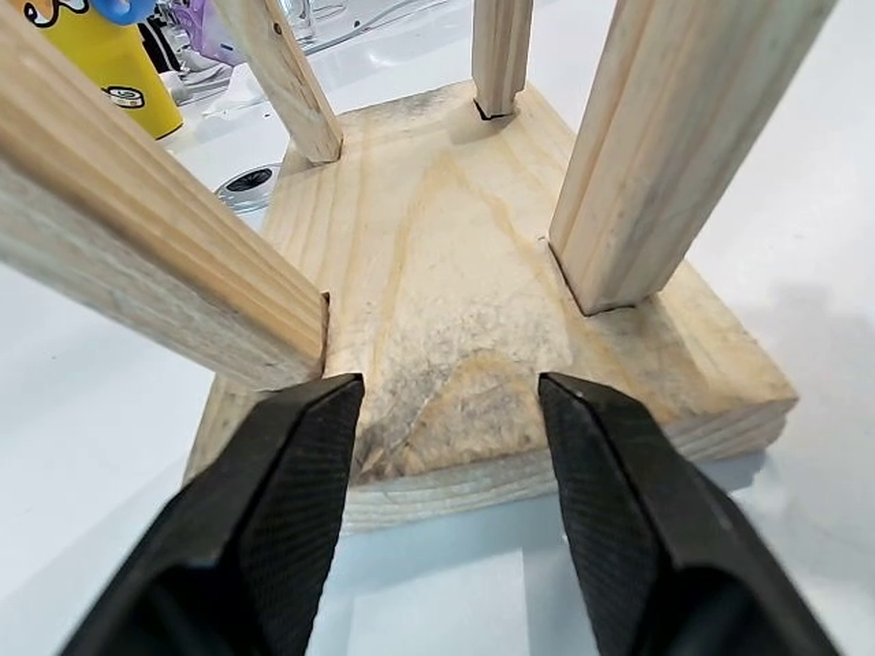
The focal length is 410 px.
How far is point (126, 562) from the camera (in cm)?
5.5
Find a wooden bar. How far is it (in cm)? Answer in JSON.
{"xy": [693, 75], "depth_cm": 7.2}
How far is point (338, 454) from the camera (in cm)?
8.2
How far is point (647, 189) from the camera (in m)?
0.09
